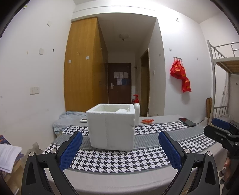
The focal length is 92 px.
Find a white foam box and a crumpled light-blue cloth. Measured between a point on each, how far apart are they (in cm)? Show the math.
White foam box: pixel (111, 127), depth ≈ 32.1 cm
Crumpled light-blue cloth: pixel (67, 120), depth ≈ 127.7 cm
Offset across the image ≈ 82.7 cm
Depth offset = 127.7 - 32.1 = 95.6 cm
Total distance = √(offset across the image² + depth offset²) = √(82.7² + 95.6²) = 126.4 cm
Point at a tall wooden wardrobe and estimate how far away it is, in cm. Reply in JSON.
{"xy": [85, 64], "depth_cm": 142.7}
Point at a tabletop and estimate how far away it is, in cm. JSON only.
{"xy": [113, 178], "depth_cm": 20.4}
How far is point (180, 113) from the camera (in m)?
1.544
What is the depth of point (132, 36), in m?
2.201
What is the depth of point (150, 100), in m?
2.204
